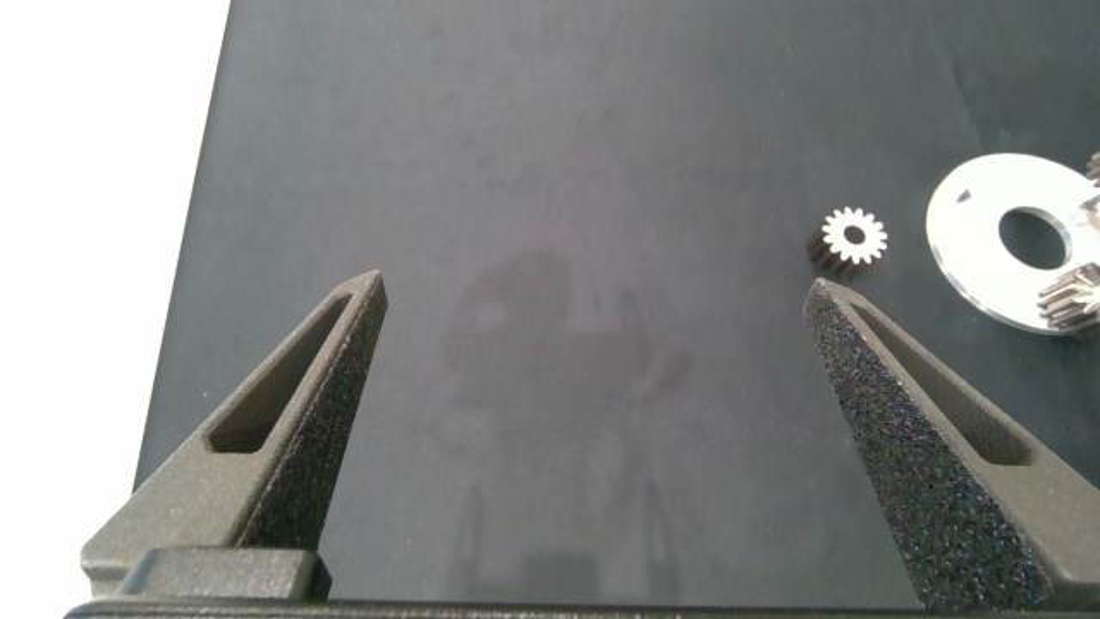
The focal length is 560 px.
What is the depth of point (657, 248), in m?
0.40
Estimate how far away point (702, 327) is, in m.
0.38
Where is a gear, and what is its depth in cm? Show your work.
Location: (849, 239)
Edges: (823, 225), (870, 260)
Span in pixels = √((870 − 823)² + (260 − 225)²) = 59 px
Real span ≈ 3.7 cm
Depth = focal length × real span ÷ span in pixels = 560 × 3.7 ÷ 59 = 35.1 cm
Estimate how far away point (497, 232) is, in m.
0.40
